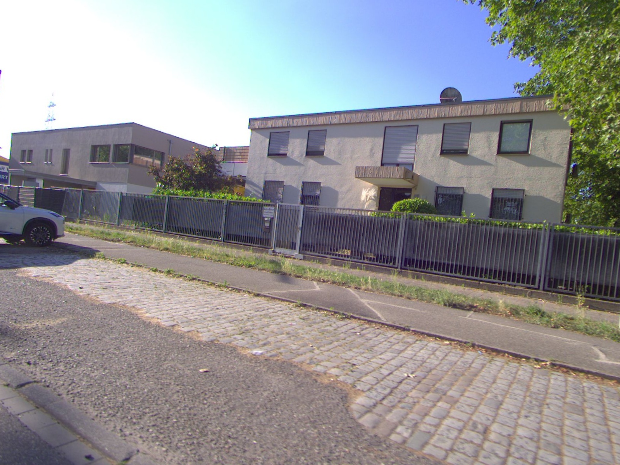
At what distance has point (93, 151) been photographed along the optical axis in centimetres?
3389

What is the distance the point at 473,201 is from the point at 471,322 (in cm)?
1087

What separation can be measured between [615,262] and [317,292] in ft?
25.8

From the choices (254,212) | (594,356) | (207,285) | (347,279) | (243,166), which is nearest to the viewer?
(594,356)

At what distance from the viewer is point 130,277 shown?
26.7 ft

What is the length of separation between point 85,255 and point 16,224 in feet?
8.18

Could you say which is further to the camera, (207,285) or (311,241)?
(311,241)

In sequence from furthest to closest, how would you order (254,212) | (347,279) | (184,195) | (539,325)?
(184,195), (254,212), (347,279), (539,325)

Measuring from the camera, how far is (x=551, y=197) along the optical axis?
1450 cm

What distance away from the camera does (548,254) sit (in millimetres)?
10358

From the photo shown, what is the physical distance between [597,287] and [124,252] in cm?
1388

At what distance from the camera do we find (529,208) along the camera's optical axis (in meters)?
14.9

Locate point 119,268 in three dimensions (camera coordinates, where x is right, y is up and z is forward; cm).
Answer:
(-447, -82, 920)

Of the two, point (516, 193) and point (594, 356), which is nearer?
point (594, 356)

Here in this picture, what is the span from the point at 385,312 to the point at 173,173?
19443mm

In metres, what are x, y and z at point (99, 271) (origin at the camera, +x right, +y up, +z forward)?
(-4.50, -0.82, 8.42)

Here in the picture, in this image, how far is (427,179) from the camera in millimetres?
17293

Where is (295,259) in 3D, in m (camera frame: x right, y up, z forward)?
(-0.57, -1.03, 14.91)

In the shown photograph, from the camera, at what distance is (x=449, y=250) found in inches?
468

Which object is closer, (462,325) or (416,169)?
(462,325)

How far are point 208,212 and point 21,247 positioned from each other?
7573 millimetres

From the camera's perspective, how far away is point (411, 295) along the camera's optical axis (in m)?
8.53

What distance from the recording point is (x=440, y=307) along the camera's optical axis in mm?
7661
